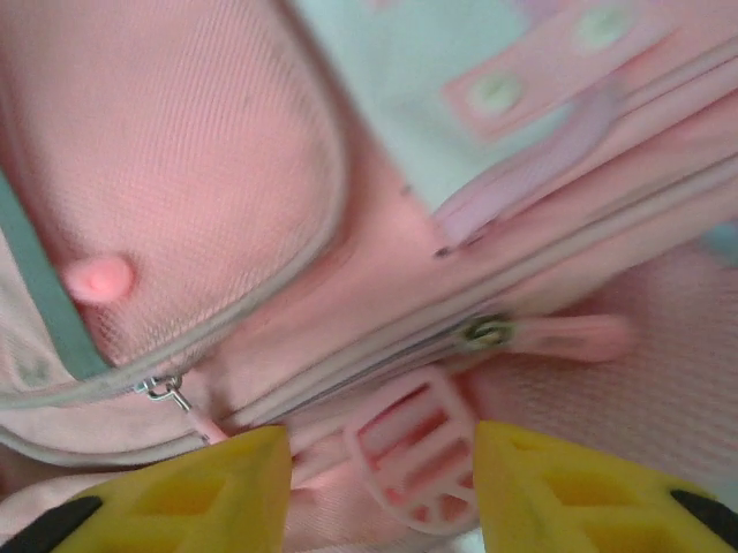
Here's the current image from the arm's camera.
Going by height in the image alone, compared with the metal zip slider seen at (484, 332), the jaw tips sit lower.
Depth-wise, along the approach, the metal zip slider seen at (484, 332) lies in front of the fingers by 25 millimetres.
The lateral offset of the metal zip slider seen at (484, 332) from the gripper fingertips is 26 millimetres right.
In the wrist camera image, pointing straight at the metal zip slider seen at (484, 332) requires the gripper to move up.
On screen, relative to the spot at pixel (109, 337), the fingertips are lower.
